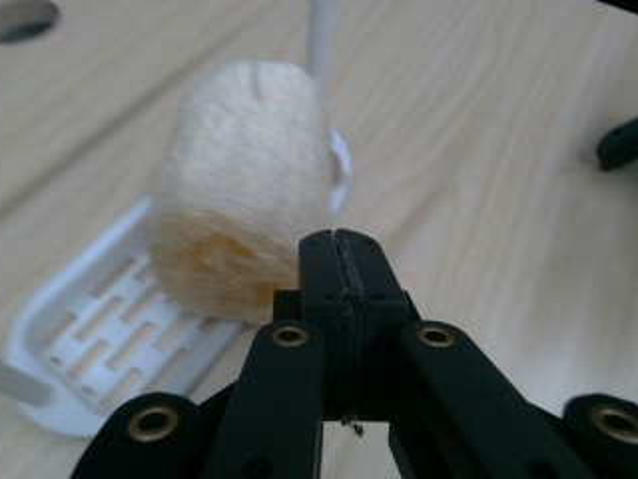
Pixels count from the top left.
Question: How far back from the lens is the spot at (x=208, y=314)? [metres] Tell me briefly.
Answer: In this image, the depth of the spot at (x=208, y=314) is roughly 0.166 meters.

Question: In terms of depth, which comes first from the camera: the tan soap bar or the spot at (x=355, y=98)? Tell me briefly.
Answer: I can't spot any tan soap bar.

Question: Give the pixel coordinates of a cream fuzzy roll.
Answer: (x=242, y=188)

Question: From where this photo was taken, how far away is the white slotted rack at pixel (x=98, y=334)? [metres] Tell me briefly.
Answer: Looking through the camera, the white slotted rack at pixel (x=98, y=334) is about 0.166 meters away.

